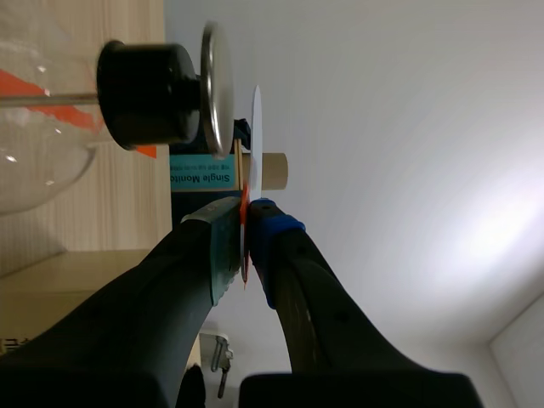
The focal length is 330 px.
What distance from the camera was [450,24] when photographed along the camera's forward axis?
34.38 inches

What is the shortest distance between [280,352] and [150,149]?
7.418 ft

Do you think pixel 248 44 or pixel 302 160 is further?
pixel 302 160

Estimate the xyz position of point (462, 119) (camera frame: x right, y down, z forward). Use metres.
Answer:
(0.600, -0.267, 1.066)

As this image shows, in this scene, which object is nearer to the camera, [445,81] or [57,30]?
[57,30]

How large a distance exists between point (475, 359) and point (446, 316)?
0.55 metres

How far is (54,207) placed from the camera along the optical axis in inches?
10.61

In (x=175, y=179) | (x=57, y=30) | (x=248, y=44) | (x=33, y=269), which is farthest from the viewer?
(x=248, y=44)

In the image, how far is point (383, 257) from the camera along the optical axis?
1593 mm

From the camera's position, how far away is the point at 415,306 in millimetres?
1938

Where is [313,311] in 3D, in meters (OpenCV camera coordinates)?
(0.007, 0.022, 0.067)

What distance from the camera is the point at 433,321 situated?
2091mm

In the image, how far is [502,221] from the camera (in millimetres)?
1400

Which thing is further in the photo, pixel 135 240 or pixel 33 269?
pixel 135 240

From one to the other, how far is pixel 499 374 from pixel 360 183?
1.96 meters

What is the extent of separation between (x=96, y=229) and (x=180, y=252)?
293mm

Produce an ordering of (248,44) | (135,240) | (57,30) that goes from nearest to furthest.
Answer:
1. (57,30)
2. (135,240)
3. (248,44)

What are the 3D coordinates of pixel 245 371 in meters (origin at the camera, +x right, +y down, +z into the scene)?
(-0.232, 1.217, 2.374)

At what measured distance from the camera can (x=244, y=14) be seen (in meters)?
0.83

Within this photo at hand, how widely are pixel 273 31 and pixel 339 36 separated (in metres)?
0.18

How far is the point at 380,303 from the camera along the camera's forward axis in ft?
6.32

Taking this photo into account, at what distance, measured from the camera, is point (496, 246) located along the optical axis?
152.0 centimetres

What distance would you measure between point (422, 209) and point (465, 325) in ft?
4.16
